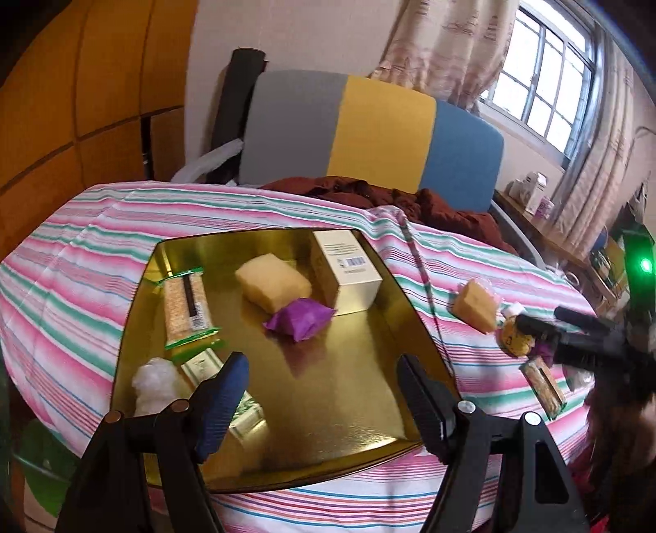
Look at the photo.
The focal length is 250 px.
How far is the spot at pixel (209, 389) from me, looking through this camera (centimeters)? 8.3 centimeters.
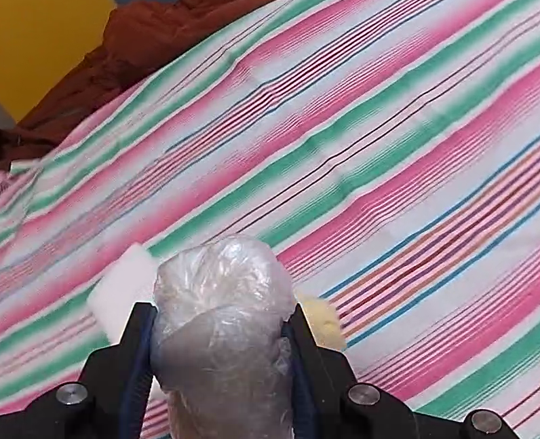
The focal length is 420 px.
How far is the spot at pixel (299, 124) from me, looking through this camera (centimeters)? 28.6 centimeters.
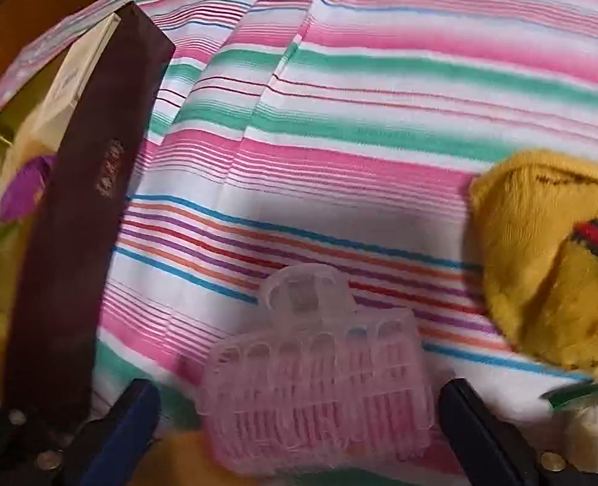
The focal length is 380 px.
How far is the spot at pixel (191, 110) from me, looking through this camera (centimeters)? 19.2 centimeters.
